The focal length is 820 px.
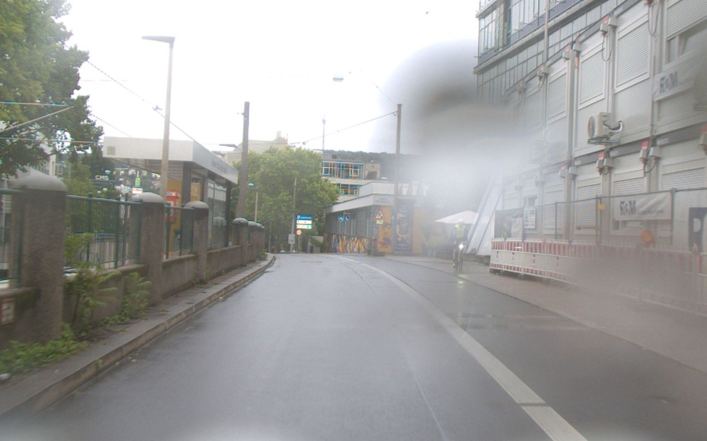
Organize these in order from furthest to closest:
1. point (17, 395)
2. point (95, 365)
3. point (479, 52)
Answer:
1. point (479, 52)
2. point (95, 365)
3. point (17, 395)

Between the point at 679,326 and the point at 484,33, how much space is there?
4321cm

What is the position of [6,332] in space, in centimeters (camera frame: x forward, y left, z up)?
(700, 290, -90)

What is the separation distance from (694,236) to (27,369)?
10160 millimetres

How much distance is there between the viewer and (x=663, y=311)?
13.2 metres

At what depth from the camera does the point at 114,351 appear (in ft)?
27.6

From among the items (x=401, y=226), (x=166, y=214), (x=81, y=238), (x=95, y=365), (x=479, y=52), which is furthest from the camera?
(x=401, y=226)

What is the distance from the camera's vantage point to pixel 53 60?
1948 inches

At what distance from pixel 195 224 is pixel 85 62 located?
4245 centimetres

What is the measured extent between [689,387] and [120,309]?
6877 mm

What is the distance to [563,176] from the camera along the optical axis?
20519 millimetres

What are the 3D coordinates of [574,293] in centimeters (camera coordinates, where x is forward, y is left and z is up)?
(1681, -458, -143)

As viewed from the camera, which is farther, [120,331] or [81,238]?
[120,331]

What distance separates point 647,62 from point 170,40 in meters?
8.88

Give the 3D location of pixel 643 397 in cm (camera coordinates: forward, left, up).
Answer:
(684, -245, -142)

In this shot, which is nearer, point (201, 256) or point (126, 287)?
point (126, 287)

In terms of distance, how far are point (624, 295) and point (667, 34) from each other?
490 cm

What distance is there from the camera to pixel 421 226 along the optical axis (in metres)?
66.7

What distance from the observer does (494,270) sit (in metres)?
25.4

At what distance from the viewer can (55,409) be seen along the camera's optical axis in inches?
253

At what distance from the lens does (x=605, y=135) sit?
55.5 feet

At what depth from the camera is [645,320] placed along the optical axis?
12.1 metres
